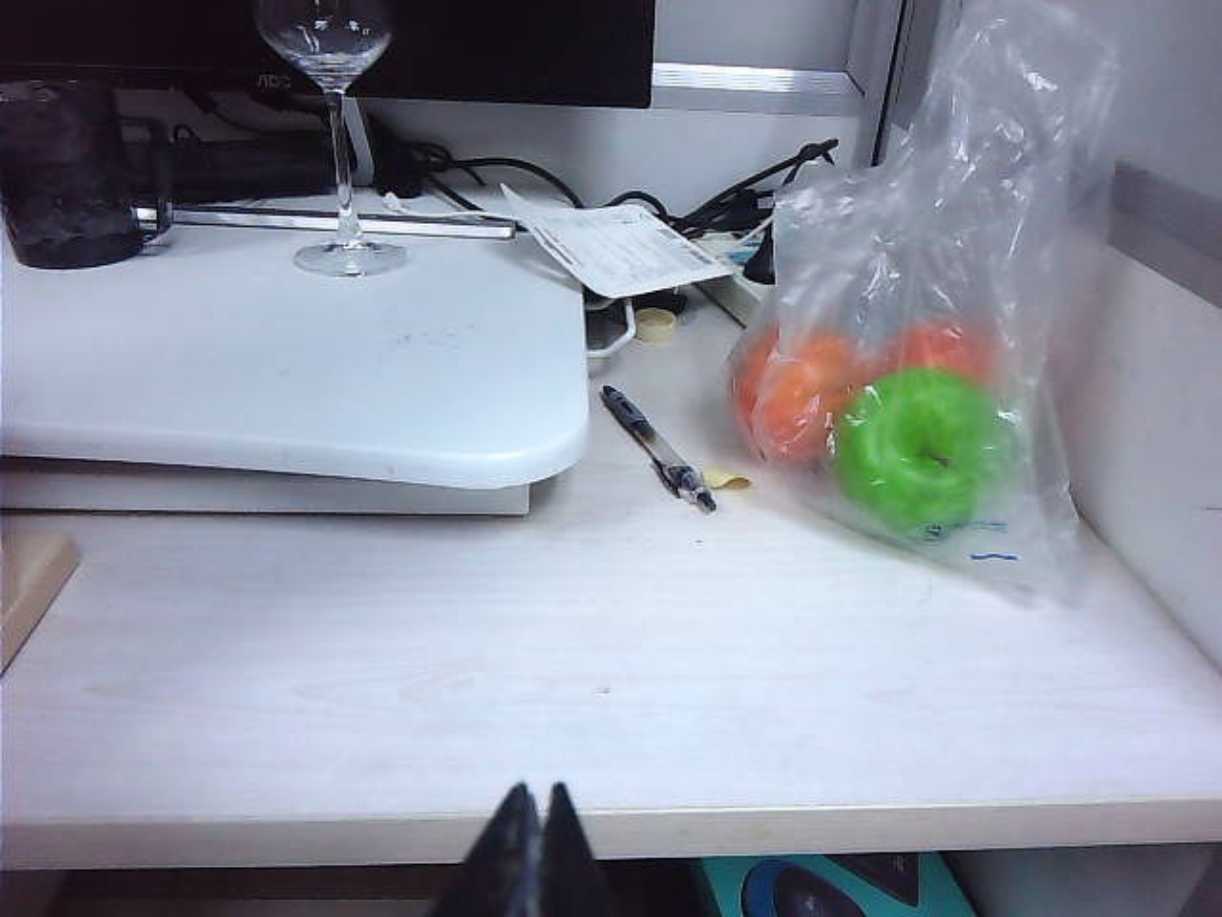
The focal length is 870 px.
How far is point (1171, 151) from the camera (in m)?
0.398
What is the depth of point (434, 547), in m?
0.402
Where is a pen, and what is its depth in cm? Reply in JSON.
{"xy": [659, 446], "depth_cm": 49.3}
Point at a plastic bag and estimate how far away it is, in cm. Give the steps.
Position in the image: (936, 287)
Edge pixels: (895, 545), (943, 45)
Size in the image = sqrt((943 - 895)**2 + (545 - 45)**2) = 502 px
Real size ~ 22.5 cm
Depth = focal length * real size / size in the image = 870 * 22.5 / 502 = 39.0 cm
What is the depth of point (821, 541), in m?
0.424
